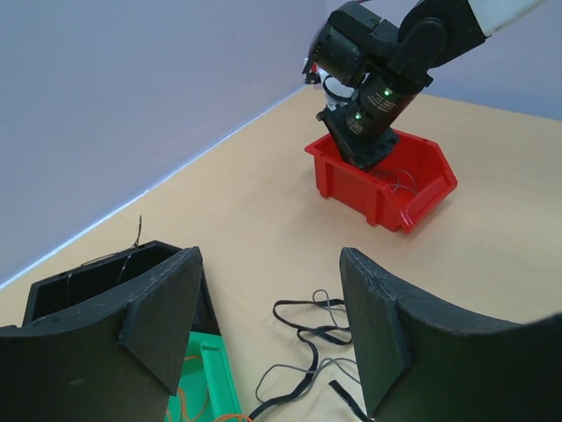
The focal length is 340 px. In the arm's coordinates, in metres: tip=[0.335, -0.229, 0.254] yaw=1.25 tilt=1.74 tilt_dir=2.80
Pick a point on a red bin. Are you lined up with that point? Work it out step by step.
Red bin: pixel (402, 189)
Spot straight below the gripper: below the picture
Error right in the picture ~ 0.153 m
Error up in the picture ~ 0.315 m
Picture right, in the arm's axes = (cos(yaw), sin(yaw)) = (cos(1.25), sin(1.25)) = (0.315, 0.949)
Picture up, in the arm's axes = (-sin(yaw), cos(yaw)) = (-0.949, 0.315)
Move = error right * picture right + error up * picture up = 0.153 * (0.315, 0.949) + 0.315 * (-0.949, 0.315) = (-0.251, 0.244) m
Goal = tip + move = (0.335, -0.229) + (-0.251, 0.244) = (0.084, 0.015) m
Length of the move = sqrt((-0.251)**2 + 0.244**2) = 0.350 m
Lined up (within 0.02 m)? 0.350 >= 0.02, so no
